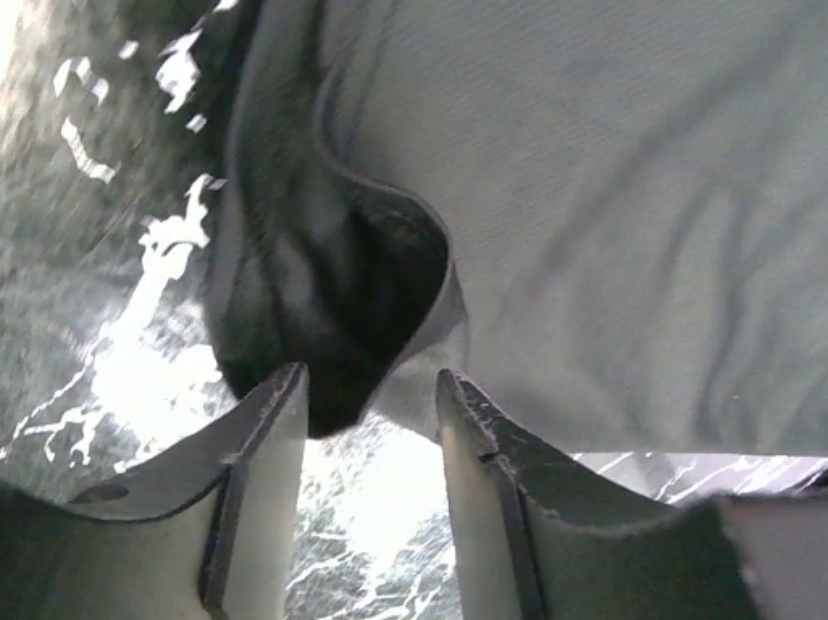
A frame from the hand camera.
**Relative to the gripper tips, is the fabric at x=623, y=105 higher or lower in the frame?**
In the frame, the fabric at x=623, y=105 appears higher than the gripper tips.

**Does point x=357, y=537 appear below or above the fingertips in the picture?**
Point x=357, y=537 appears below the fingertips in the picture.

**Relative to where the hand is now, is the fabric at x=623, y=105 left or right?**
Right, as far as I can tell.

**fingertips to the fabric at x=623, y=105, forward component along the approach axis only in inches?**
About 2.0 inches along the axis.

